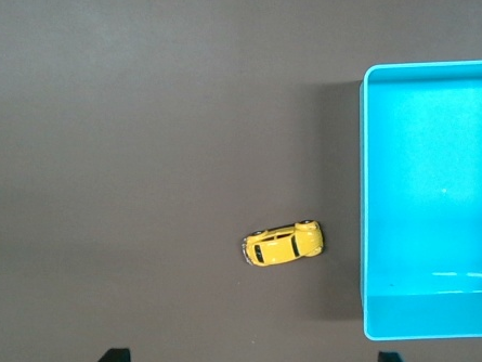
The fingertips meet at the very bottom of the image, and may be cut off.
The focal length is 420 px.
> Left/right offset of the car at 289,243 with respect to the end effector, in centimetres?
From here, 2 cm to the right.
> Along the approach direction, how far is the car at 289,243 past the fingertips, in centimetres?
39 cm or so.
